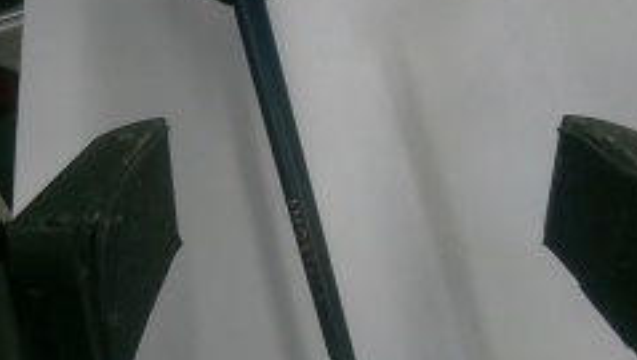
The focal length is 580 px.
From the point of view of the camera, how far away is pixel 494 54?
0.211m

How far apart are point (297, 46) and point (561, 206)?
0.149m

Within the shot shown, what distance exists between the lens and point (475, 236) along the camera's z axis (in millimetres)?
180

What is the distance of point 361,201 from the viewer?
192mm

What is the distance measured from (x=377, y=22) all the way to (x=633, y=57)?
0.305ft

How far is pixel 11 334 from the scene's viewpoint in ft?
0.199

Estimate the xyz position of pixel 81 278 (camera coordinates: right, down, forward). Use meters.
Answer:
(-0.029, 0.012, 0.070)

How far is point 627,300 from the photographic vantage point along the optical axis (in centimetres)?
8.6

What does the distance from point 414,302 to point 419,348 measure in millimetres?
13

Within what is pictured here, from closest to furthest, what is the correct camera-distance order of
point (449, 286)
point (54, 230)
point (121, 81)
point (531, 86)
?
point (54, 230) < point (449, 286) < point (531, 86) < point (121, 81)

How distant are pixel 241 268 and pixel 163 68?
9.5 cm

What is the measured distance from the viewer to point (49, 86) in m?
0.242

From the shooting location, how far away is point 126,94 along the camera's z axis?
232mm

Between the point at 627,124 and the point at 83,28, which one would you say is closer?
the point at 627,124

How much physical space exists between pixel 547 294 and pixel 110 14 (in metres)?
0.211

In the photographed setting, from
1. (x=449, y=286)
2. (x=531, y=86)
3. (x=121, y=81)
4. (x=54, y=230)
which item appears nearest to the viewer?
(x=54, y=230)

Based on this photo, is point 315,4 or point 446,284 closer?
point 446,284

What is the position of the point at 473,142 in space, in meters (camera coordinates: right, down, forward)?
(0.052, -0.013, 0.196)

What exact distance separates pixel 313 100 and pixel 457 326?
96 mm

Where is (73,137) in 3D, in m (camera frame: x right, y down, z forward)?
(-0.096, -0.017, 0.227)

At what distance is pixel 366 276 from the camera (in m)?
0.180

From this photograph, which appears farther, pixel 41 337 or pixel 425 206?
pixel 425 206

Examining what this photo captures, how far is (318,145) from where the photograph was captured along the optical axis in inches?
8.08
